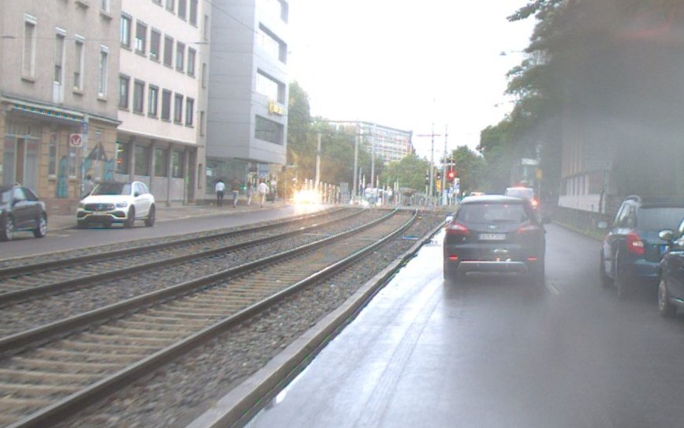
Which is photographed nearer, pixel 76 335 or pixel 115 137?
pixel 76 335

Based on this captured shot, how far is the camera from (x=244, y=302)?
17.5 m

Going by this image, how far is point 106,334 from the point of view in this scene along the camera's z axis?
1386 cm

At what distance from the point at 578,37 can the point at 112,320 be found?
71.5 feet

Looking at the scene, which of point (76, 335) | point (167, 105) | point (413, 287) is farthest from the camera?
point (167, 105)

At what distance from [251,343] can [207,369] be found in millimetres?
1879

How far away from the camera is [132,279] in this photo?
20695 mm

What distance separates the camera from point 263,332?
13.8 meters

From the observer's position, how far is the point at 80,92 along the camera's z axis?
53.6 meters

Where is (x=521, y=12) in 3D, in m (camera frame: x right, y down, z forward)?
(4.93, -5.33, 34.88)

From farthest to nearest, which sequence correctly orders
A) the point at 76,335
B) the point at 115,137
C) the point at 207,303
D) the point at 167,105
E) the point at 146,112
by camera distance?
1. the point at 167,105
2. the point at 146,112
3. the point at 115,137
4. the point at 207,303
5. the point at 76,335

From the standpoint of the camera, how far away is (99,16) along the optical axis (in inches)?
2198

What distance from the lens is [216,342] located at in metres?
12.8

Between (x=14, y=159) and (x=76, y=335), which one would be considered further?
(x=14, y=159)

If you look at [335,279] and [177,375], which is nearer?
[177,375]

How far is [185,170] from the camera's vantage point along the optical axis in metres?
81.2

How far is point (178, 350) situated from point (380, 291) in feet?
27.5

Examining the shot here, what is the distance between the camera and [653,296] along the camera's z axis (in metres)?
18.8

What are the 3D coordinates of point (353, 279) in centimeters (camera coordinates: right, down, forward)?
(19, 106, 2164)

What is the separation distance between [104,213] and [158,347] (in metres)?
34.0

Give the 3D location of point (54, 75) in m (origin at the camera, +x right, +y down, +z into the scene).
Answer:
(-10.84, -5.02, 50.13)

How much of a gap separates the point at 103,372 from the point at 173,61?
6720 cm

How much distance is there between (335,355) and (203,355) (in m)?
1.24
